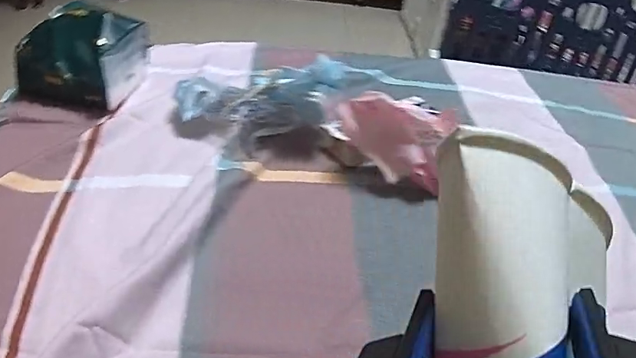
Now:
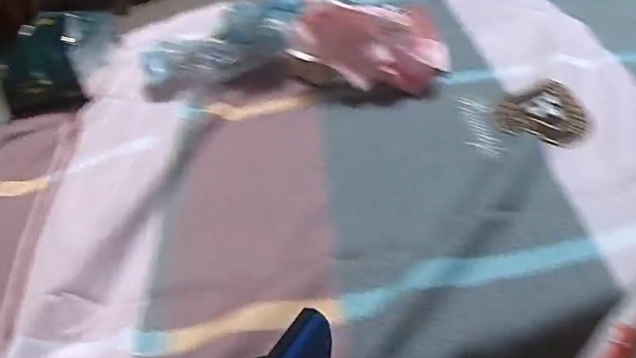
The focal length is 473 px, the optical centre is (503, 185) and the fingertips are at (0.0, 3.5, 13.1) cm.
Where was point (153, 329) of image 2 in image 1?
out of view
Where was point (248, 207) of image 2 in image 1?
[283, 279]
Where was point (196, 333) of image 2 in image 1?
out of view
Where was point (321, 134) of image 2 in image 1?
[351, 220]
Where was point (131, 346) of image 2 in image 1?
out of view
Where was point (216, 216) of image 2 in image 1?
[251, 281]
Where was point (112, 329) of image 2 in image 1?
out of view
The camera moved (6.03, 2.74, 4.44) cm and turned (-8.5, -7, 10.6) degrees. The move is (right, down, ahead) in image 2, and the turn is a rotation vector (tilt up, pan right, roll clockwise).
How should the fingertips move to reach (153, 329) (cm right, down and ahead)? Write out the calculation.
Match in image 1: out of view, so can't triangulate
Depth by eye: about 19.0 cm
Right of the camera: about -18.5 cm
Down from the camera: about 7.6 cm
Offset = (right, down, depth) - fingertips = (-18.5, 7.6, 19.0) - (0.0, 3.5, 13.1) = (-18.5, 4.1, 5.9) cm
Between the fingers? no
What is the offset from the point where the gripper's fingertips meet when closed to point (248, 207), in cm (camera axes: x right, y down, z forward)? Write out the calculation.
Match in image 1: (283, 279)
Lens distortion: too large to triangulate
Depth by eye: about 26.6 cm
Right of the camera: about -16.1 cm
Down from the camera: about 1.4 cm
Offset = (right, down, depth) - fingertips = (-16.1, 1.4, 26.6) - (0.0, 3.5, 13.1) = (-16.1, -2.1, 13.5) cm
Between the fingers? no
